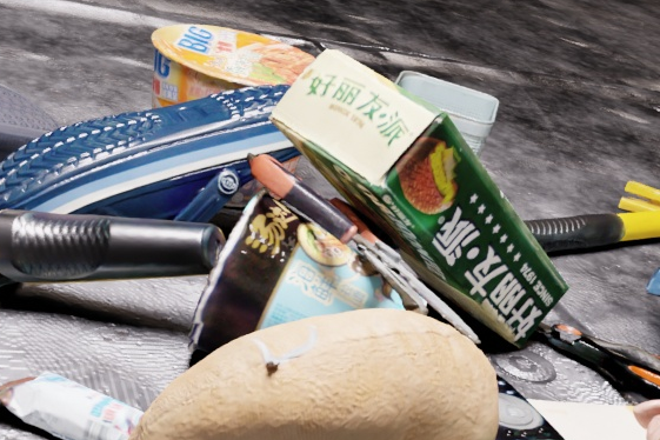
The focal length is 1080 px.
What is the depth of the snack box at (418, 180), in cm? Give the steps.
Edges: (308, 66), (548, 314)
Physical size: about 23.2 cm
Size in the image = sqrt((548 - 308)^2 + (314 - 66)^2) = 345 px
Distance from the camera = focal length * physical size / size in the image = 1080 * 23.2 / 345 = 72.6 cm
